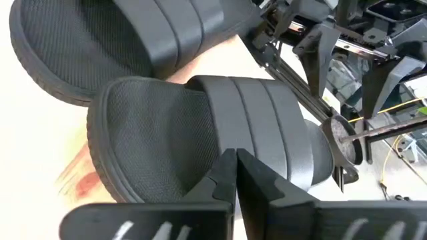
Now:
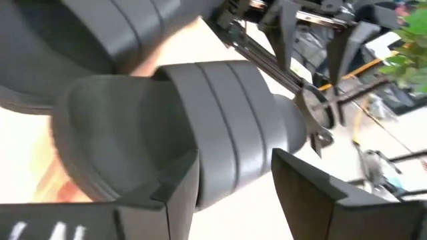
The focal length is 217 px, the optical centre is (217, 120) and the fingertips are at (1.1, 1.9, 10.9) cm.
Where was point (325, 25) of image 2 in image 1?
[365, 55]
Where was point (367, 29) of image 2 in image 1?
[411, 64]
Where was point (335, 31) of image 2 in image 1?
[374, 63]
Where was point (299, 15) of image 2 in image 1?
[338, 43]
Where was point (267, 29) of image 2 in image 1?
[303, 53]
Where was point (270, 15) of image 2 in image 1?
[308, 39]
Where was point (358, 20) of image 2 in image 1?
[401, 54]
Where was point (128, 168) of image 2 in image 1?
[149, 169]
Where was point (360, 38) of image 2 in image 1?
[402, 73]
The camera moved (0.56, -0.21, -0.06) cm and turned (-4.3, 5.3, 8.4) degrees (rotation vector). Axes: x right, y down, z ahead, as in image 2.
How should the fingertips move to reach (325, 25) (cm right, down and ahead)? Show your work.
Same point in image 1: (365, 55)
Lens distortion: small
Corrected for the turn = (365, 55) rotated by (4.3, -5.3, -8.4) degrees = (329, 22)
Disparity in x = 329 - 325 = 4 px, too small to triangulate
Depth ≈ 27.0 cm
Right of the camera ≈ 13.6 cm
Down from the camera ≈ -12.0 cm
Offset = (right, down, depth) - fingertips = (13.6, -12.0, 27.0) - (1.1, 1.9, 10.9) = (12.5, -13.9, 16.1) cm
Is that point where the fingertips would close? no
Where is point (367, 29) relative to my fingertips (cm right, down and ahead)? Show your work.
Same point in image 1: (411, 64)
Lens distortion: small
Corrected for the turn = (411, 64) rotated by (4.3, -5.3, -8.4) degrees = (371, 26)
Disparity in x = 371 - 367 = 4 px, too small to triangulate
Depth ≈ 26.3 cm
Right of the camera ≈ 18.5 cm
Down from the camera ≈ -11.2 cm
Offset = (right, down, depth) - fingertips = (18.5, -11.2, 26.3) - (1.1, 1.9, 10.9) = (17.4, -13.1, 15.4) cm
Is that point where the fingertips would close? no
